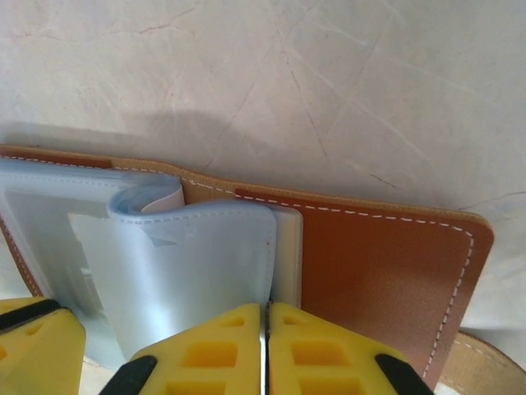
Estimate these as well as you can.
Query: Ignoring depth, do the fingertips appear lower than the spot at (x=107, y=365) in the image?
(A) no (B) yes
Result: A
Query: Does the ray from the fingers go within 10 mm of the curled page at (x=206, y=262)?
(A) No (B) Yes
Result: A
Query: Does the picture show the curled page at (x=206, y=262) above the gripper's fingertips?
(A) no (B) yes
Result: B
